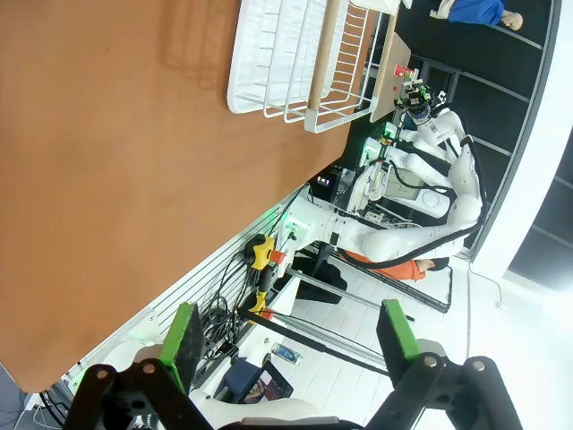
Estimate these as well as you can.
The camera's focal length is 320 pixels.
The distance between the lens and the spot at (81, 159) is 25.6 cm.
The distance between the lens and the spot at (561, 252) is 367.2 cm.
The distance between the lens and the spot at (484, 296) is 385.5 cm.
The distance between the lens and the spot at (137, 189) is 34.2 cm.
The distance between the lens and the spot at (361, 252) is 107.8 cm.
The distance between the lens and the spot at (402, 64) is 226.6 cm.
